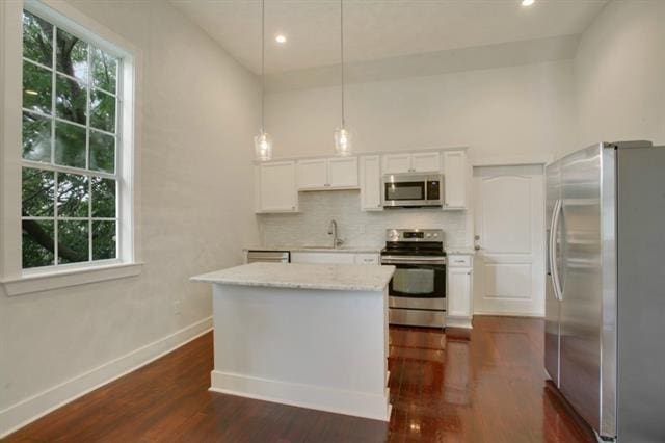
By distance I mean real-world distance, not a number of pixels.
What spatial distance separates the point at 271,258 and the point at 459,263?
251 centimetres

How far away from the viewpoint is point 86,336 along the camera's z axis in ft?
7.96

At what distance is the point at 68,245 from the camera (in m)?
2.40

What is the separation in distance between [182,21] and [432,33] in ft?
9.34

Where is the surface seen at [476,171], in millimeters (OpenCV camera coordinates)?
(2044, -716, 4375)

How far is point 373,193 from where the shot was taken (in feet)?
14.3

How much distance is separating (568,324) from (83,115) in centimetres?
403

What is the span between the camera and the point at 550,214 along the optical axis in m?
2.41

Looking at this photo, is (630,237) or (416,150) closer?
(630,237)

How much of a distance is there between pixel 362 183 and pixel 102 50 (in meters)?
3.11

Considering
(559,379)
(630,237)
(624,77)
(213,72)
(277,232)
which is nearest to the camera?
(630,237)

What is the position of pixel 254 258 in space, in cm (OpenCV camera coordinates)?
(-114, 54, 447)

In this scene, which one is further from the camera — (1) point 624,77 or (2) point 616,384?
(1) point 624,77

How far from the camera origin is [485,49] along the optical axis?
3.95 m

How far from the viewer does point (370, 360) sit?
212cm

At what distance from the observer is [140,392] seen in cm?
241

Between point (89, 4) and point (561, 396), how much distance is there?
4.73m

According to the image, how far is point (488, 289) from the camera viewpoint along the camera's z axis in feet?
14.2

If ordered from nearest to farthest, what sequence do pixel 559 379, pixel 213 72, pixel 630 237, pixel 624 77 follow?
1. pixel 630 237
2. pixel 559 379
3. pixel 624 77
4. pixel 213 72

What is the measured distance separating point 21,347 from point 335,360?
208 centimetres

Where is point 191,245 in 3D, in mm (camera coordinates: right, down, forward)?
(-1615, 280, 3533)

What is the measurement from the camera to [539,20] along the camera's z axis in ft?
11.2

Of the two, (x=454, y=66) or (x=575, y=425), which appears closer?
(x=575, y=425)
